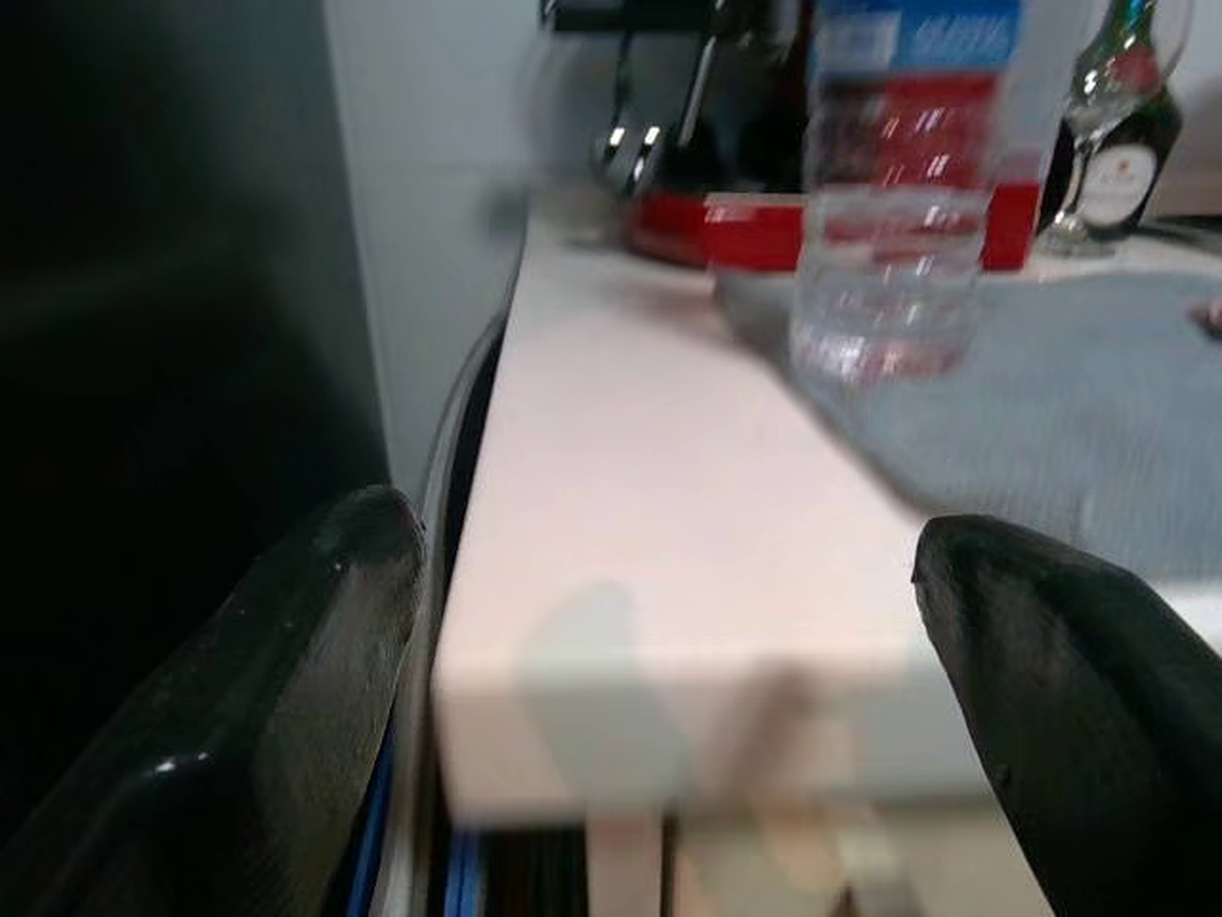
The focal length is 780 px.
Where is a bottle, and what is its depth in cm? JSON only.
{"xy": [909, 71], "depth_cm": 21.8}
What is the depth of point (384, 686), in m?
0.09
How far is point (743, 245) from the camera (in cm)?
43.4
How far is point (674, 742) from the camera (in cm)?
13.8
